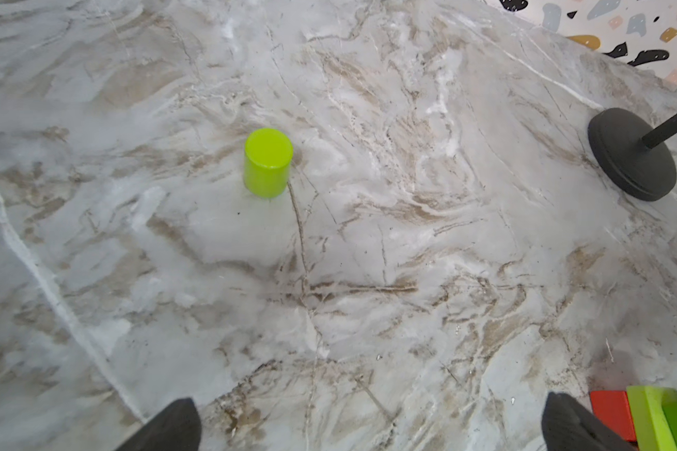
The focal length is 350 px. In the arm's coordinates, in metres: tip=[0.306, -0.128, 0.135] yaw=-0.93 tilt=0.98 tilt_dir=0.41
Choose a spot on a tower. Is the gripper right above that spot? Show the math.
Tower: at (662, 432)
Going straight down, the gripper lands at: (299, 420)
Gap right in the image: about 0.226 m
Gap up in the image: about -0.008 m
Image right, in the arm's axes = (cos(yaw), sin(yaw)) = (cos(-0.93), sin(-0.93)) = (0.598, -0.802)
Image up, in the arm's axes = (-sin(yaw), cos(yaw)) = (0.802, 0.598)
Move = gap right * image right + gap up * image up = 0.226 * (0.598, -0.802) + (-0.008) * (0.802, 0.598) = (0.129, -0.186) m
Goal = tip + move = (0.306, -0.128) + (0.129, -0.186) = (0.435, -0.314) m
Distance to move = sqrt(0.129^2 + (-0.186)^2) = 0.226 m
Lined up (within 0.02 m)? 0.226 >= 0.02, so no
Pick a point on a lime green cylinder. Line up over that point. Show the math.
Lime green cylinder: at (267, 169)
Going straight down, the gripper lands at: (299, 420)
Gap right in the image: about -0.037 m
Gap up in the image: about 0.131 m
Image right, in the arm's axes = (cos(yaw), sin(yaw)) = (cos(-0.93), sin(-0.93)) = (0.598, -0.802)
Image up, in the arm's axes = (-sin(yaw), cos(yaw)) = (0.802, 0.598)
Move = gap right * image right + gap up * image up = -0.037 * (0.598, -0.802) + 0.131 * (0.802, 0.598) = (0.083, 0.108) m
Goal = tip + move = (0.306, -0.128) + (0.083, 0.108) = (0.389, -0.020) m
Distance to move = sqrt(0.083^2 + 0.108^2) = 0.136 m
Lined up before the move (within 0.02 m)? 0.136 >= 0.02, so no
